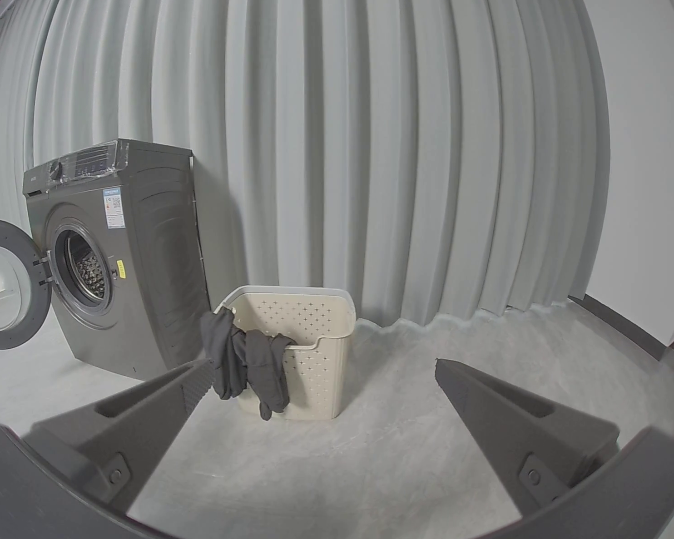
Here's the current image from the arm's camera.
depth from camera for pixel (192, 318)
In cm, please.
Roughly 85.0 cm from the viewpoint.
Judging from the image, how far is pixel (481, 365) from pixel (217, 264) in cm?
It's about 122.7 cm.
What's the distance from my viewpoint to pixel (217, 264) in cm?
98.1 cm, roughly.
I want to know how far pixel (481, 365) is from the camera. In cm, please.
Roughly 88.9 cm.
What distance is pixel (402, 91) from the camera at in cm?
I'd say 74.5 cm.
How far off is pixel (246, 158) from whoever took this picture in cm?
Pixel (246, 158) sits about 80.8 cm away.
